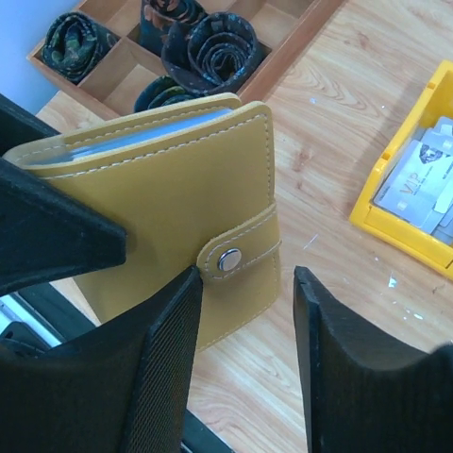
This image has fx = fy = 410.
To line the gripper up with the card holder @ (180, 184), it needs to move 18 mm to the left.
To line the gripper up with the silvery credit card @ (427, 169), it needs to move 175 mm to the right.
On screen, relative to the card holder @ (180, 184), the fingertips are lower.
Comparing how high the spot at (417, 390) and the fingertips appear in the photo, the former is lower.
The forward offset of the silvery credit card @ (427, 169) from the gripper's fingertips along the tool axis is 234 mm.
